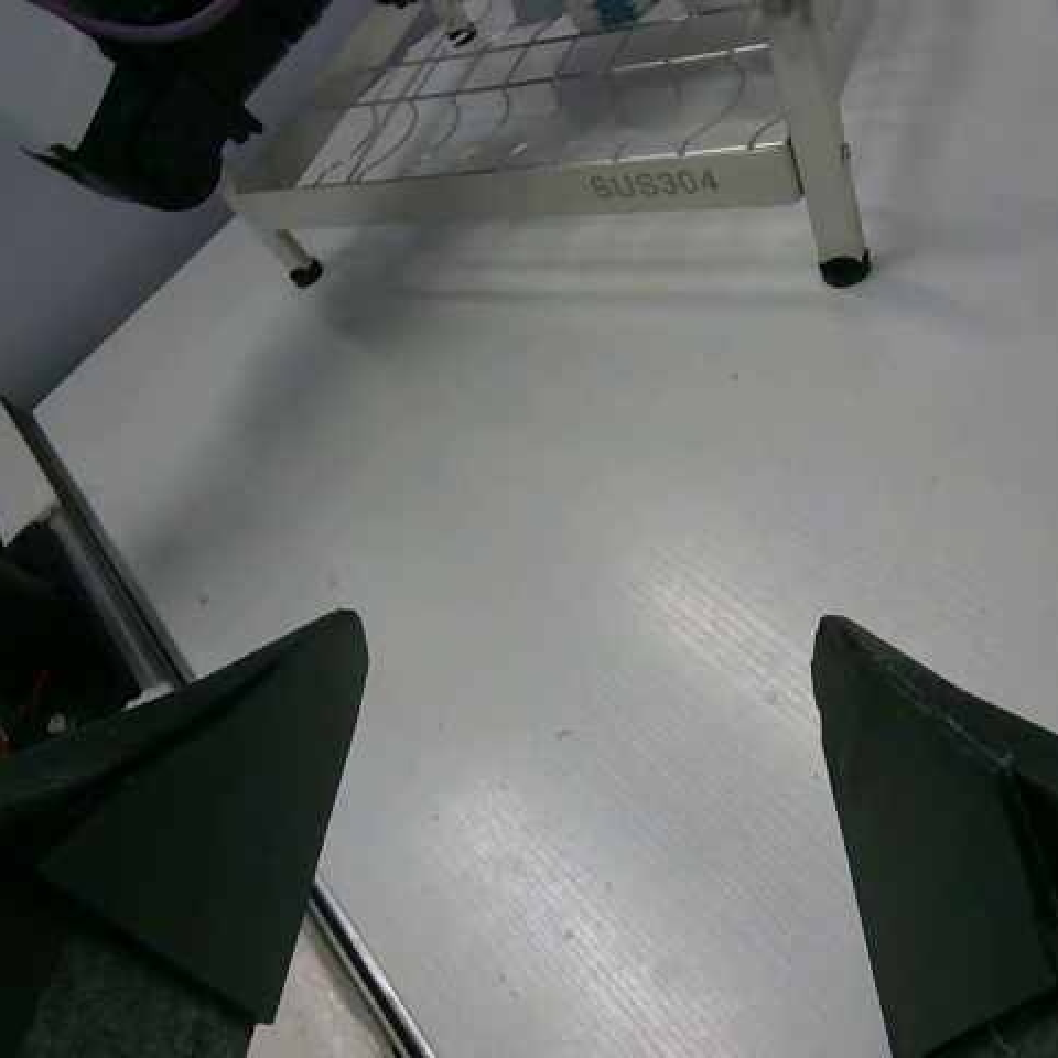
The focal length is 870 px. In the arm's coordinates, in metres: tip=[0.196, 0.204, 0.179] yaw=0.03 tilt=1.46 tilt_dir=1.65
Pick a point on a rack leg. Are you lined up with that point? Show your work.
Rack leg: at (814, 100)
Going straight down, the gripper lands at: (816, 850)
Gap right in the picture ≈ 0.052 m
Gap up in the picture ≈ 0.259 m
Picture right, in the arm's axes = (cos(yaw), sin(yaw)) = (cos(0.03), sin(0.03)) = (1.000, 0.030)
Picture up, in the arm's axes = (-sin(yaw), cos(yaw)) = (-0.030, 1.000)
Move = gap right * picture right + gap up * picture up = 0.052 * (1.000, 0.030) + 0.259 * (-0.030, 1.000) = (0.044, 0.261) m
New position = tip + move = (0.196, 0.204) + (0.044, 0.261) = (0.240, 0.465) m
Length of the move = sqrt(0.044^2 + 0.261^2) = 0.265 m
Lined up (within 0.02 m)? 0.265 >= 0.02, so no
